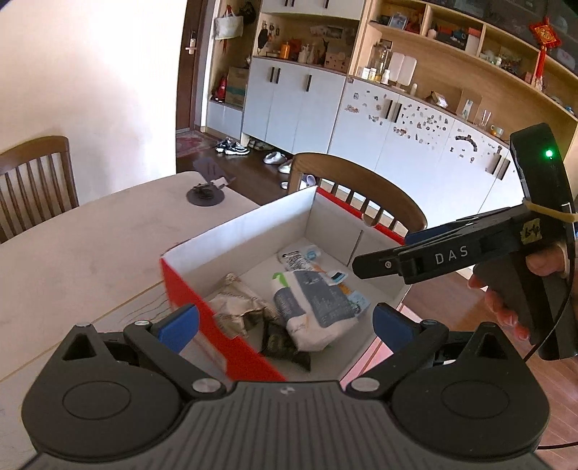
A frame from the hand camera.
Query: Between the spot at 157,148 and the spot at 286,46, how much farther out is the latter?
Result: 80.9 centimetres
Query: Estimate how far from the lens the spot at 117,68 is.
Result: 76.6 centimetres
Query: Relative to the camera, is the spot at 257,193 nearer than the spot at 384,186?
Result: No
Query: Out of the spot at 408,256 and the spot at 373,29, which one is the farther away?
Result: The spot at 373,29
